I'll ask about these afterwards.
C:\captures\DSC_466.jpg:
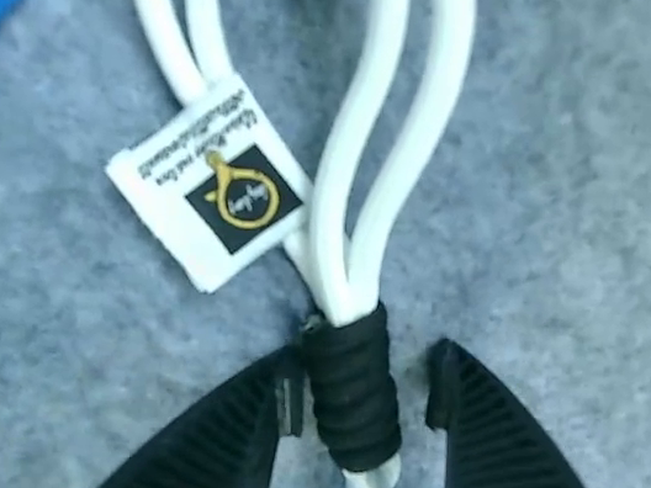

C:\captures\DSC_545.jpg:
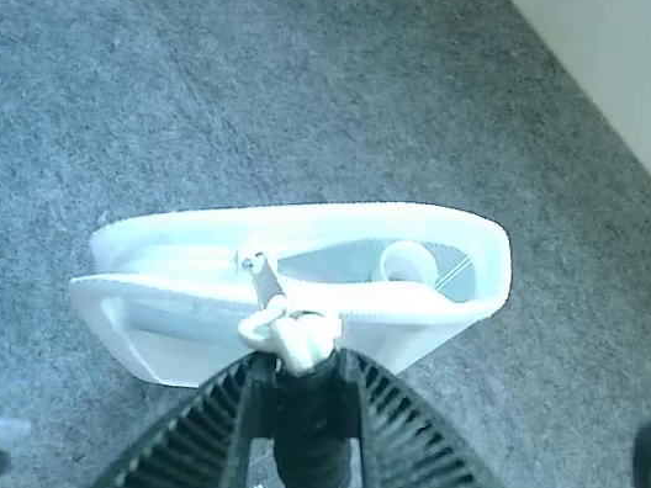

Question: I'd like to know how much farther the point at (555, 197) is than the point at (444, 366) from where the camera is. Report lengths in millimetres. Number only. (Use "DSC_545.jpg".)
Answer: 80

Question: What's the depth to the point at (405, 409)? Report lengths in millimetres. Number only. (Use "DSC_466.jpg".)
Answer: 150

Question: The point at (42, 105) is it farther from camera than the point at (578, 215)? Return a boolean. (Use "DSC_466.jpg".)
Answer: false

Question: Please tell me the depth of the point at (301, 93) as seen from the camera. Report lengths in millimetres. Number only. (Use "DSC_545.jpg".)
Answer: 436

